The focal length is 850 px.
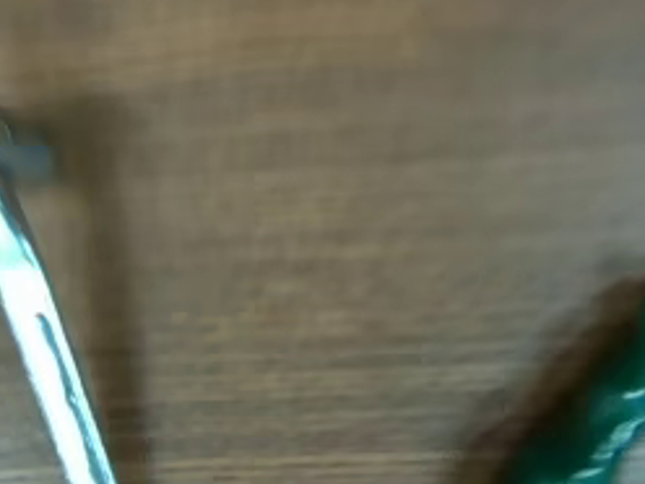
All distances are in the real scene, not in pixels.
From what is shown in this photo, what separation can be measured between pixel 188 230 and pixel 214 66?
3.6 centimetres

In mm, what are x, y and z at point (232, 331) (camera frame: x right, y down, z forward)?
(-20, 20, 187)

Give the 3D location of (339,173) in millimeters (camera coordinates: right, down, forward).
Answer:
(3, -15, 185)

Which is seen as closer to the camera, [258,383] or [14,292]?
[14,292]

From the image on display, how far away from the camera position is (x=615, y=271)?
19.2 centimetres

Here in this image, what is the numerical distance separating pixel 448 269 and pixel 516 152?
0.03 m

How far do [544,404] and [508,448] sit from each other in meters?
0.01

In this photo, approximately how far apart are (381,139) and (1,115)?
82 millimetres

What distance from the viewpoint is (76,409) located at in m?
0.17

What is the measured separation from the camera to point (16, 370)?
184 millimetres

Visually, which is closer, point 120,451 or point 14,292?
point 14,292

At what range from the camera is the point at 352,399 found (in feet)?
0.63

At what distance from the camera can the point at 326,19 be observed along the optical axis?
181 millimetres

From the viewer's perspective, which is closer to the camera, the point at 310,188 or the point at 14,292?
the point at 14,292

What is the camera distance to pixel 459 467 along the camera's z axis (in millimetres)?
195

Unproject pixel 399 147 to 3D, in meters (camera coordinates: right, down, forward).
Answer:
(0.016, -0.021, 0.185)

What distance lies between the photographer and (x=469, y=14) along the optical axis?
183 millimetres

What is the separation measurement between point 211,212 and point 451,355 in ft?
0.20

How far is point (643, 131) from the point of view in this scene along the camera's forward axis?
0.19 metres

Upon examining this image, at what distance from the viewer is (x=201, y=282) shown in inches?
7.29

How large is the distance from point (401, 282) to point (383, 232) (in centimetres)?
1.2
